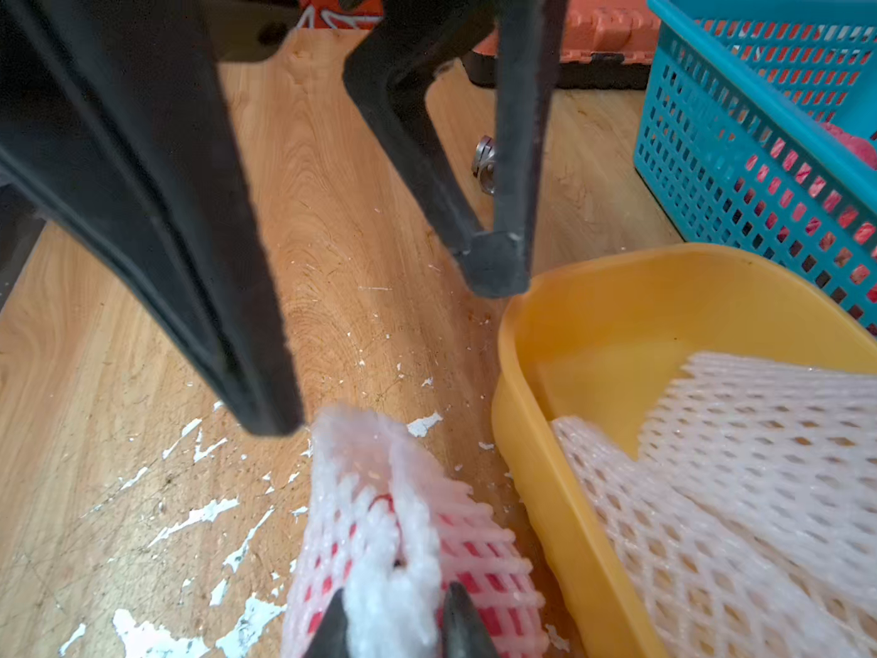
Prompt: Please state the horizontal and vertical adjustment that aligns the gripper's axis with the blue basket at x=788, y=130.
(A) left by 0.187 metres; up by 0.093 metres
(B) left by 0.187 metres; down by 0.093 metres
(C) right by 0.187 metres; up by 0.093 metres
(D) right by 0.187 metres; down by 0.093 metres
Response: (C)

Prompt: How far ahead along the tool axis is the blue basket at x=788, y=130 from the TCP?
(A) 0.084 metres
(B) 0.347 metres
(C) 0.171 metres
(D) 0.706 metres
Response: (C)

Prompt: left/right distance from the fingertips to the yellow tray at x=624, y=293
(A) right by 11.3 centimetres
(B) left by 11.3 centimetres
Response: (A)

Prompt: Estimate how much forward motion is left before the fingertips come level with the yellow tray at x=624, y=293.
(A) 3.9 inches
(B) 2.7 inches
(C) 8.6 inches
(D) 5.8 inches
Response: (D)

